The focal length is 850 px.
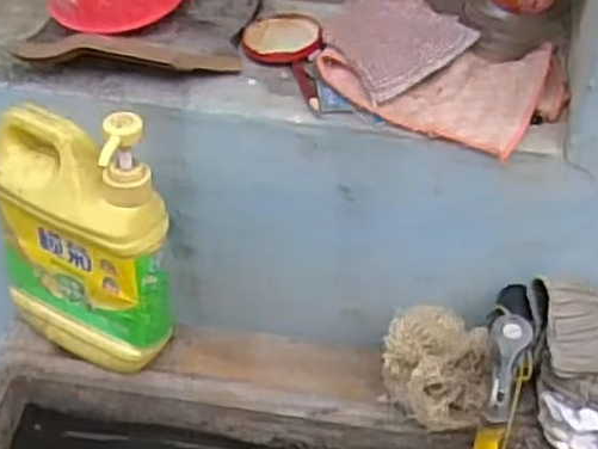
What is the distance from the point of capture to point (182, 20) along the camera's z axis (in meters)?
0.687

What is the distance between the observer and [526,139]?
61.4 cm

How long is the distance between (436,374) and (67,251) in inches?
12.10

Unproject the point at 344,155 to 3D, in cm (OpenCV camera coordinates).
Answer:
(3.4, -5.2, 64.2)

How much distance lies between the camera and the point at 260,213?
0.705 m

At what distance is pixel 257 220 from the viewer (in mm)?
712

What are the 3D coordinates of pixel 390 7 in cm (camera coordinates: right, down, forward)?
(7.2, -17.1, 67.0)

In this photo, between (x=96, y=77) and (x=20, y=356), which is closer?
(x=96, y=77)

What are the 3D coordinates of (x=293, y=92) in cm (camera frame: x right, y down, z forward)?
(-0.5, -10.1, 64.9)

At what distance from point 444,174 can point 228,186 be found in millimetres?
175

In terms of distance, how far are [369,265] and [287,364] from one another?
0.367 feet

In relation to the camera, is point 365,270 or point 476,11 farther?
point 365,270

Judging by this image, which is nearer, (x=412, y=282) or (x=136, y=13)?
(x=136, y=13)

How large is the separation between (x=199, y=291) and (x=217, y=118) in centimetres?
20.2

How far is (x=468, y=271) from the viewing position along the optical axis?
28.70 inches

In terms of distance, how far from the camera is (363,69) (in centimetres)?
63.6

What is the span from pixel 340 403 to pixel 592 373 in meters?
0.200

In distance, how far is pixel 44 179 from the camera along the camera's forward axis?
629mm

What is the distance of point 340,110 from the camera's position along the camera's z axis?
2.076 feet

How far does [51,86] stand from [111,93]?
0.048m

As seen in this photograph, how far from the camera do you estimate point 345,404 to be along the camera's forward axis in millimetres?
707
